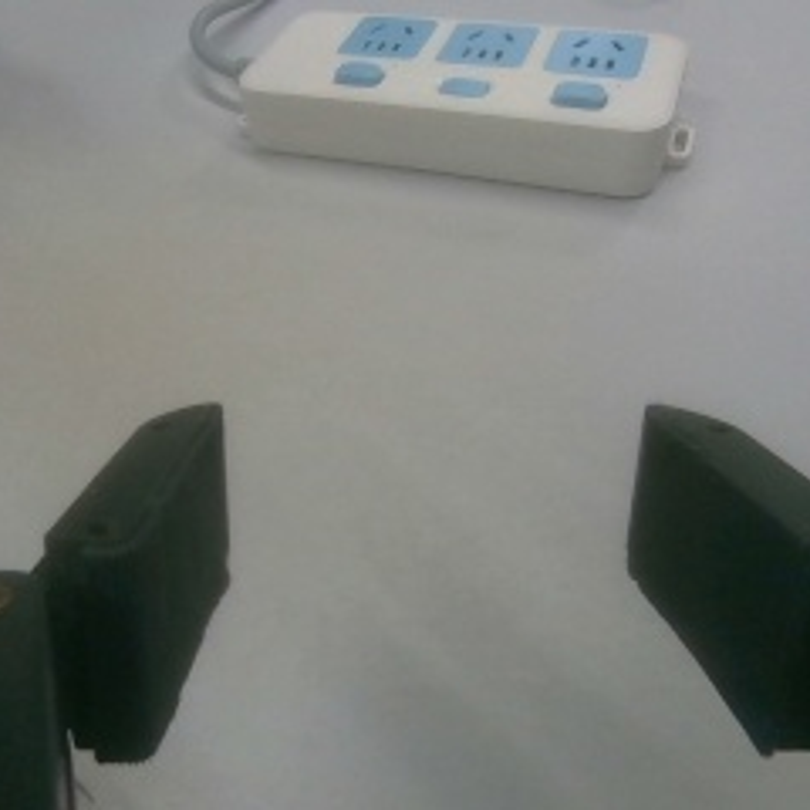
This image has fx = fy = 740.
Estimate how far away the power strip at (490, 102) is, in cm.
27.7
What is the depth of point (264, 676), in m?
0.17
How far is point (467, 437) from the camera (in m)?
0.21
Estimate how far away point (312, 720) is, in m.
0.17
